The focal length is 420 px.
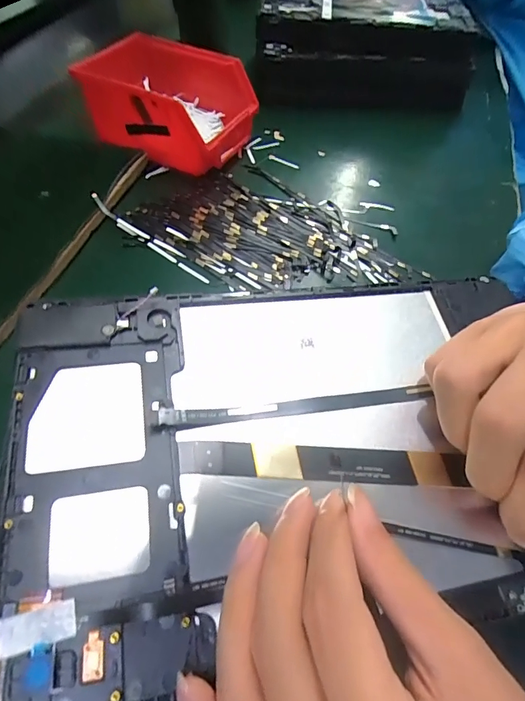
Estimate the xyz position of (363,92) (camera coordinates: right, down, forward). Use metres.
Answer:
(0.113, -0.287, 0.470)

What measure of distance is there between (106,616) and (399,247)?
34.0 centimetres

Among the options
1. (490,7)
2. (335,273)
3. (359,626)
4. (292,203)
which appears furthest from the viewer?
(490,7)

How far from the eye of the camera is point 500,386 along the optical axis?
0.149 metres

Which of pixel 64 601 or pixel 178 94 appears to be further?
pixel 178 94

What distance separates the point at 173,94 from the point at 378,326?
0.371 meters

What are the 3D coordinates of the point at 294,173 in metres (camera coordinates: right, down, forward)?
(0.032, -0.178, 0.424)

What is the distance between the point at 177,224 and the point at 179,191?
0.164 ft

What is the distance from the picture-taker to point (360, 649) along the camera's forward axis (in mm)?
109

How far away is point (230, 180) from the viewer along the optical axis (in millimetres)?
398

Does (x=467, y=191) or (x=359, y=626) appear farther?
(x=467, y=191)

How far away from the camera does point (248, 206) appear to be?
38.2cm

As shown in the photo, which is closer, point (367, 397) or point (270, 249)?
point (367, 397)

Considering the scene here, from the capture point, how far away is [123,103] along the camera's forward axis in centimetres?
37.0

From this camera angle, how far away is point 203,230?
0.355 meters

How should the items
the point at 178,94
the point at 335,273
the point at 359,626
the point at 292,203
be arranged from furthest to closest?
the point at 178,94, the point at 292,203, the point at 335,273, the point at 359,626

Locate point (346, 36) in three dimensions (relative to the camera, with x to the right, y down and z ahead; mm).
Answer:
(89, -333, 448)

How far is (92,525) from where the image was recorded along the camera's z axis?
14.6 centimetres

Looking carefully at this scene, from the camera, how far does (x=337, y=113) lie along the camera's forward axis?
0.487m

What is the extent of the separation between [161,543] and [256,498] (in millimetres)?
37

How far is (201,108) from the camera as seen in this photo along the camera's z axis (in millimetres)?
442

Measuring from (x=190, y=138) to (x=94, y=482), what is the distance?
0.320 metres

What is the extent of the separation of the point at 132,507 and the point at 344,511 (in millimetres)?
75
